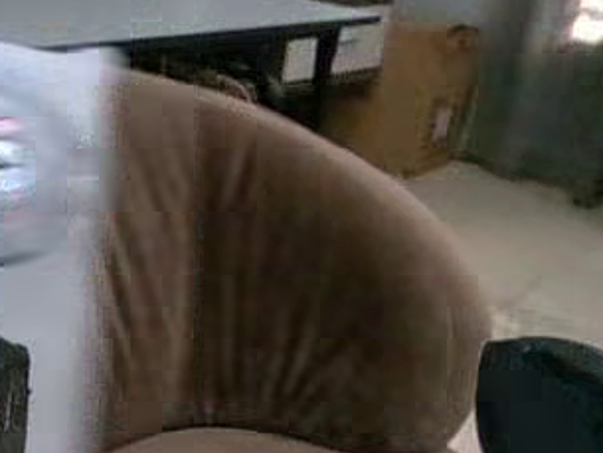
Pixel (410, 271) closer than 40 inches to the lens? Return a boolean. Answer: true
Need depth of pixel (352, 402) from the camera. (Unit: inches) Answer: 30 inches, roughly.
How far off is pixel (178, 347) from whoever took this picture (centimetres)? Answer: 76 centimetres, roughly.
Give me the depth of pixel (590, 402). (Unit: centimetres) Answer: Roughly 8 centimetres from the viewpoint.
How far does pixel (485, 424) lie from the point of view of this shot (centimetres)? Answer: Close to 11 centimetres.
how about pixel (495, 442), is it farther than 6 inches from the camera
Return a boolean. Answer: false
